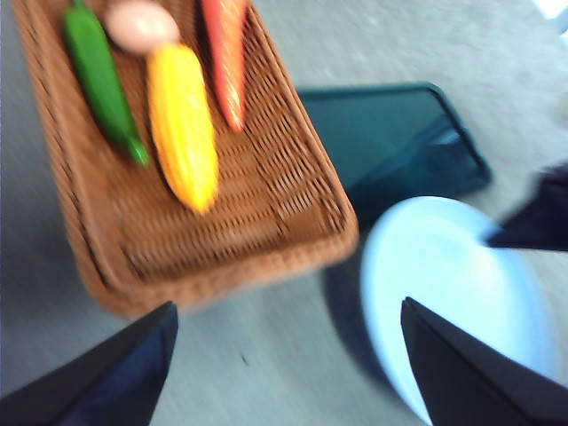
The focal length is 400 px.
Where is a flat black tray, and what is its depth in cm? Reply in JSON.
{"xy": [390, 143], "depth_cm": 47.4}
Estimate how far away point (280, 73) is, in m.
0.359
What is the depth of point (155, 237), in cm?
30.5
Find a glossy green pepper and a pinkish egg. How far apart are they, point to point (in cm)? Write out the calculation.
Glossy green pepper: pixel (102, 80), depth ~ 31.1 cm
Pinkish egg: pixel (143, 23), depth ~ 33.7 cm
Difference across the image ~ 6.0 cm
Depth difference = 33.7 - 31.1 = 2.6 cm
Straight-line distance = sqrt(difference across the image**2 + depth difference**2) = sqrt(6.0**2 + 2.6**2) = 6.5 cm
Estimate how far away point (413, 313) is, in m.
0.108
